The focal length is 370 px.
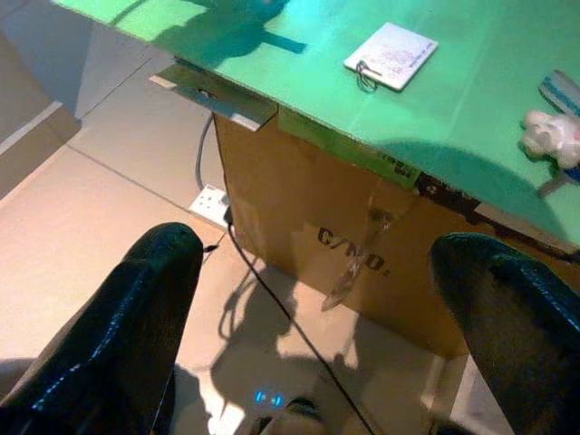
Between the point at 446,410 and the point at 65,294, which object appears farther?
the point at 65,294

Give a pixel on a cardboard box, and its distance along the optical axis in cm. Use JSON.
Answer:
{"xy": [362, 263], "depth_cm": 55.8}

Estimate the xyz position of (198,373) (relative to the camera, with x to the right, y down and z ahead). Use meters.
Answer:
(-0.178, 0.310, 0.699)

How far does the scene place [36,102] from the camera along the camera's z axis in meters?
0.86

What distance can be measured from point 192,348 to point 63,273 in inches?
13.15

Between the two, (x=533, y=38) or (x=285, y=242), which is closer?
(x=533, y=38)

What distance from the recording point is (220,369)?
2.305 feet

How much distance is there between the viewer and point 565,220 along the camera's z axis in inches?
8.87

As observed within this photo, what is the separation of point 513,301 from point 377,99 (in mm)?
224

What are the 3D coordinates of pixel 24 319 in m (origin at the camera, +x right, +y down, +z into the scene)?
(-0.543, 0.217, 0.736)

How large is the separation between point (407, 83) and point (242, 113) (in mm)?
139

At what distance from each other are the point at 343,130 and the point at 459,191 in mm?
90

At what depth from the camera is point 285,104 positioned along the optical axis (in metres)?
0.26

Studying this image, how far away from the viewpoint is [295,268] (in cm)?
73.9

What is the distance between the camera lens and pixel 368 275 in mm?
586

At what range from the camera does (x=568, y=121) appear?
0.24 m

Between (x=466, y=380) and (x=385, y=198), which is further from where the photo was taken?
(x=466, y=380)

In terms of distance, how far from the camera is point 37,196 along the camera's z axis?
0.87m
